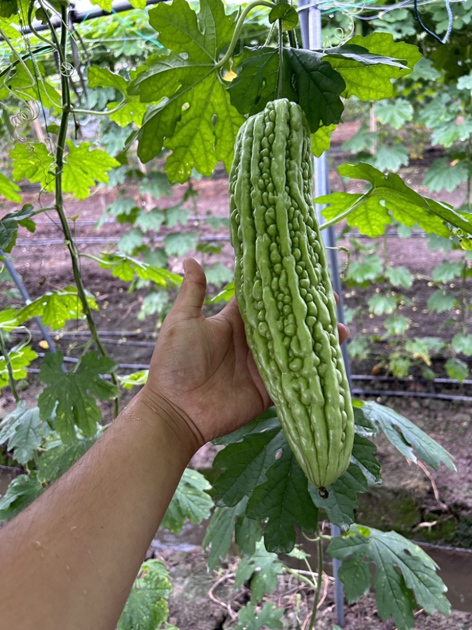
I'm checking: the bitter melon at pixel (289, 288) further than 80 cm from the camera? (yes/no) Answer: No.
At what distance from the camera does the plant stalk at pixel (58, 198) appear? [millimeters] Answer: Roughly 675 mm.
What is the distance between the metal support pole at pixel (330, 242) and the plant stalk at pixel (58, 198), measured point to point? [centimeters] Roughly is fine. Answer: Roughly 31 cm.
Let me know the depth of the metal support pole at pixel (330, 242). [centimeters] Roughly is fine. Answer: Roughly 77 cm.
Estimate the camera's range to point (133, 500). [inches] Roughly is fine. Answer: Roughly 20 in.
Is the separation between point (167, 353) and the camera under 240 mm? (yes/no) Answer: No.
